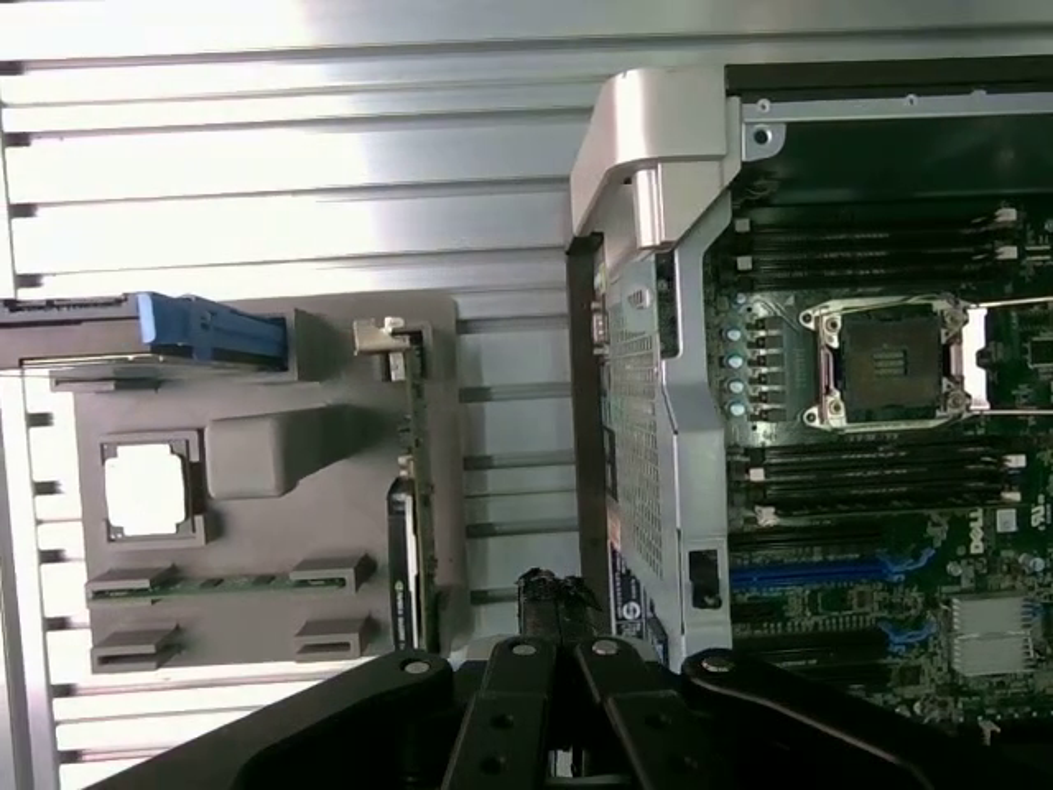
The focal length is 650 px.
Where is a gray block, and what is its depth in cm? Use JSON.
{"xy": [257, 456], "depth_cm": 23.0}
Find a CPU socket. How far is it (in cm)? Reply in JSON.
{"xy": [894, 369], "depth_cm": 36.3}
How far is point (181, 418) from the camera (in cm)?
36.5
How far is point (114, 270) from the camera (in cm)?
37.2
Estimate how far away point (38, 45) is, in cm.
36.9
